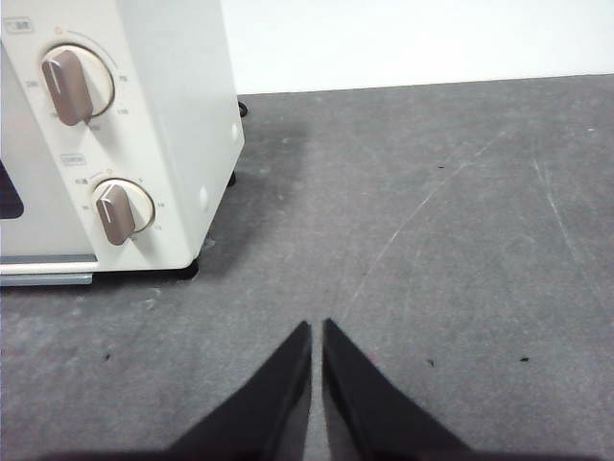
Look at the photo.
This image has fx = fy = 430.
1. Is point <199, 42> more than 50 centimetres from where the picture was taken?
nope
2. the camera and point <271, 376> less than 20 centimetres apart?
yep
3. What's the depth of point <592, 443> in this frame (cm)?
20.4 centimetres
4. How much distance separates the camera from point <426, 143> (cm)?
49.9 centimetres
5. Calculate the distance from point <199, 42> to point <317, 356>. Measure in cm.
23.3 centimetres
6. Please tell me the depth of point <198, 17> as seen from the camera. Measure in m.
0.312 metres
